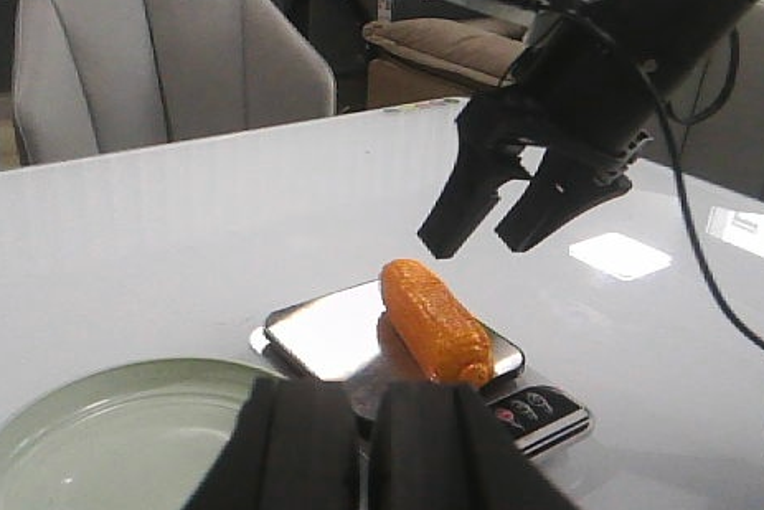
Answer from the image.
[request] Checking: how far is the plate near column 80, row 482 from my camera right now?
A: 21 centimeters B: 45 centimeters C: 10 centimeters D: 5 centimeters
[reply] B
[request] Give me the width of the corn, please.
A: 4 centimeters B: 3 centimeters C: 6 centimeters
[reply] A
[request] Estimate depth: the corn.
A: 22 centimeters B: 48 centimeters
[reply] B
